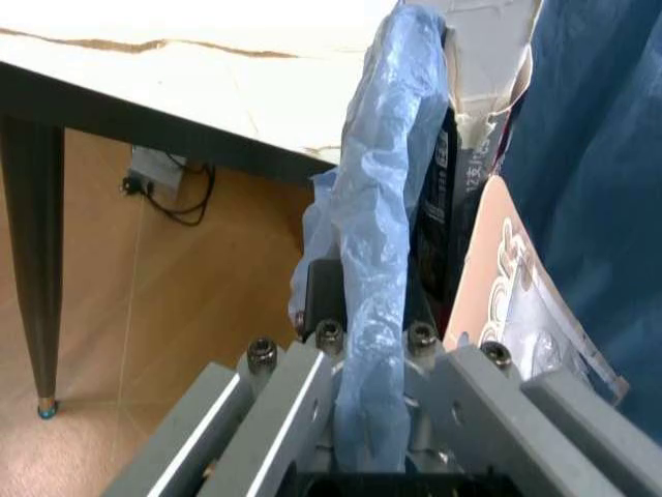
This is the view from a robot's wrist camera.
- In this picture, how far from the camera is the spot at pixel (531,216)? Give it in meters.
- ~0.213 meters
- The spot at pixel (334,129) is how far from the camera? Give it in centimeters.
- ~25.9 centimeters
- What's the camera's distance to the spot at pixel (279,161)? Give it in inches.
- ~9.9 inches
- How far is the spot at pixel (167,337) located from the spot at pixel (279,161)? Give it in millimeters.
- ~742 millimeters
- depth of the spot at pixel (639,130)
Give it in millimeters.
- ~164 millimeters
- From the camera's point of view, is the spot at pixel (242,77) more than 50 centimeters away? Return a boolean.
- false
